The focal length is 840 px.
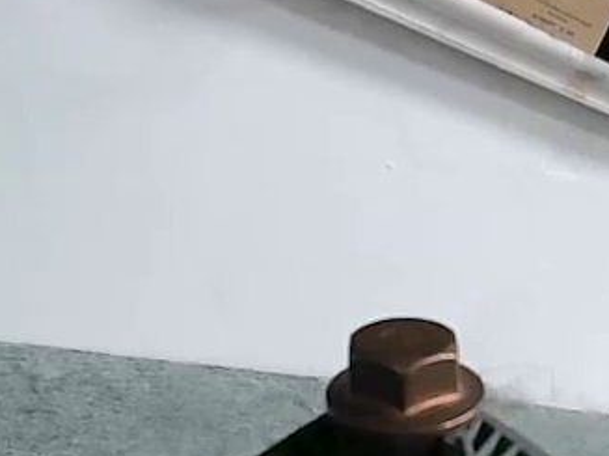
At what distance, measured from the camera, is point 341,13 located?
50.8 cm

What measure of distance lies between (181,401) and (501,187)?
27.6 cm

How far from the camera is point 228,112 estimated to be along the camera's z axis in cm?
49.9

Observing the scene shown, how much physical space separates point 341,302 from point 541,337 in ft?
0.654

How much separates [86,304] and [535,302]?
0.348 m

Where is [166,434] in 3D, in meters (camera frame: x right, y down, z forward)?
(-0.072, 0.109, 0.445)

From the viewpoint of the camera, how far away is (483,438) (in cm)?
11.2

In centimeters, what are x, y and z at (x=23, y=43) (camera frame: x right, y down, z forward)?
(-13.6, -8.9, 44.3)

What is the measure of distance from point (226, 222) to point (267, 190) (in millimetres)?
32

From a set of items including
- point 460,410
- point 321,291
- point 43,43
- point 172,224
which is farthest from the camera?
point 321,291

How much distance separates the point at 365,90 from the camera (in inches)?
20.94

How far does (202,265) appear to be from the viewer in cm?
52.4

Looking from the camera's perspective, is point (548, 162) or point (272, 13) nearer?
point (272, 13)

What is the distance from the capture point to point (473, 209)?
1.968ft

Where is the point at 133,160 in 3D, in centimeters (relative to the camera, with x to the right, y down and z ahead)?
(-9.3, -3.6, 48.5)

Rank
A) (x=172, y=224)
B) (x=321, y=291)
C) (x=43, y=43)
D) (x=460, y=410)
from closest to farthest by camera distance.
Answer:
(x=460, y=410)
(x=43, y=43)
(x=172, y=224)
(x=321, y=291)

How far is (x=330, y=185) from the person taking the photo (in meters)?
0.543

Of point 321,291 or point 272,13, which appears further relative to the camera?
point 321,291

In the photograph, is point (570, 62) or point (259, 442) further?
point (570, 62)

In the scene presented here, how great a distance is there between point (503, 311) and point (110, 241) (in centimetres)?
31.1

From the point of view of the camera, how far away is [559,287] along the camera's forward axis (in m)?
0.664

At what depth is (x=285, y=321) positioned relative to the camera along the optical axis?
564 millimetres

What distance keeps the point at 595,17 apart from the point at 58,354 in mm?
408
